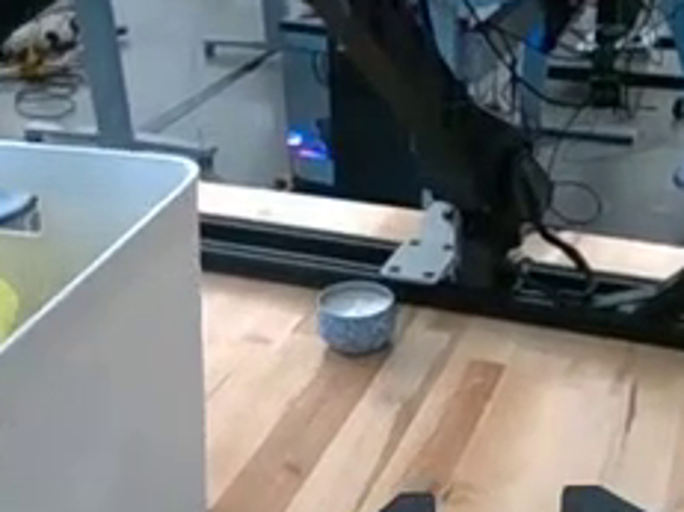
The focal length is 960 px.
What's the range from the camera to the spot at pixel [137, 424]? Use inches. around 19.4 inches
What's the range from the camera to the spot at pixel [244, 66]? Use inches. around 164.0 inches
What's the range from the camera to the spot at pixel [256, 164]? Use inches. around 128.0 inches
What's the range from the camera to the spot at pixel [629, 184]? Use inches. around 120.1 inches
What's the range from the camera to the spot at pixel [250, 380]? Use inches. around 28.8 inches
